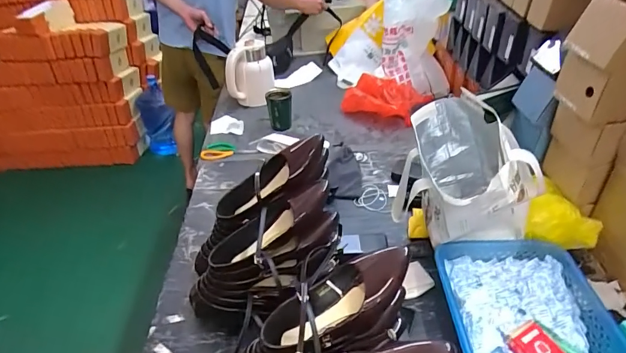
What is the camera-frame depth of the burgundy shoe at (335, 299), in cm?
56.4
